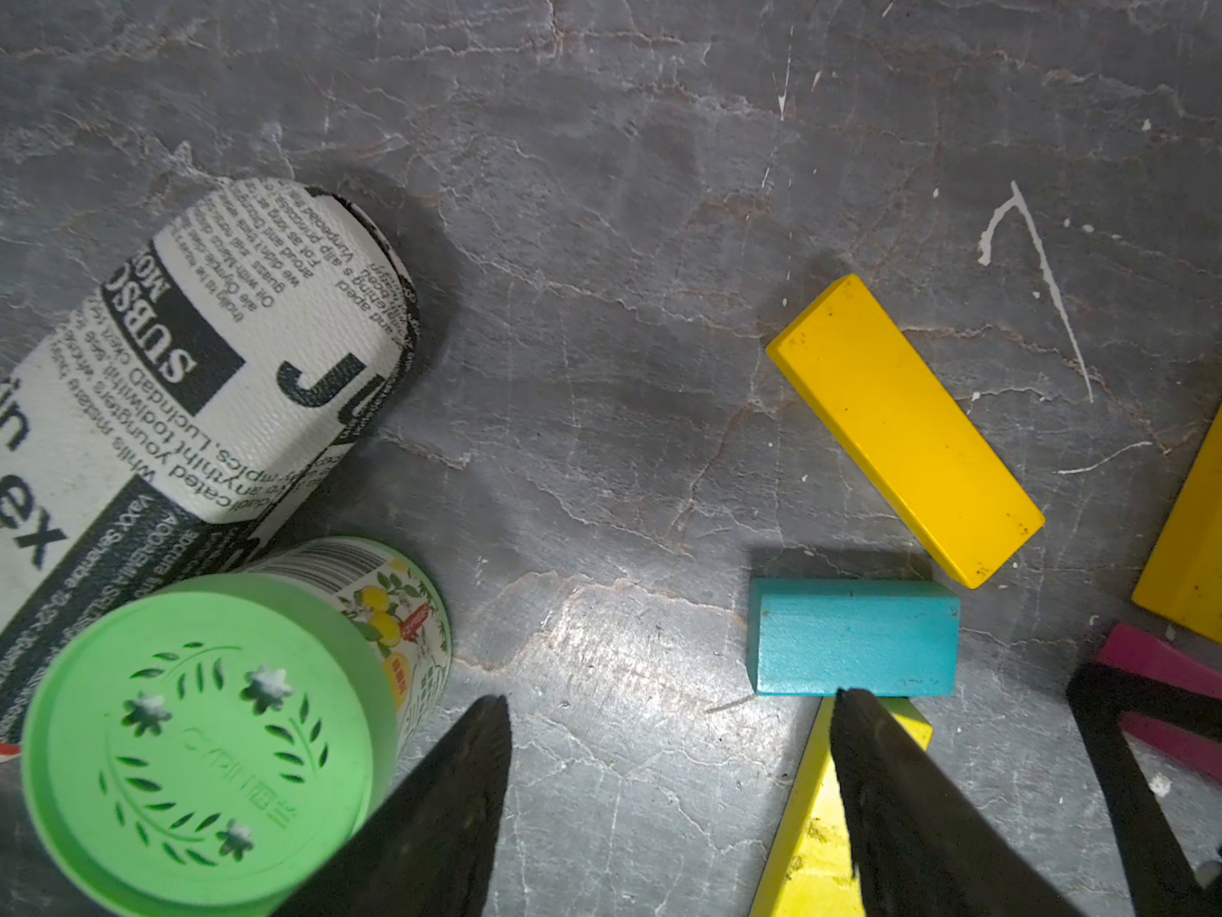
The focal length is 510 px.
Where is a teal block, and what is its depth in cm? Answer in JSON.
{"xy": [835, 635], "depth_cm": 15.0}
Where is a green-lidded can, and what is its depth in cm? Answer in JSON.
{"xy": [224, 717], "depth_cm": 10.6}
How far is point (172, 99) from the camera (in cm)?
14.5
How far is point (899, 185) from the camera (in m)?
0.158
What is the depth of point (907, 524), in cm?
16.1
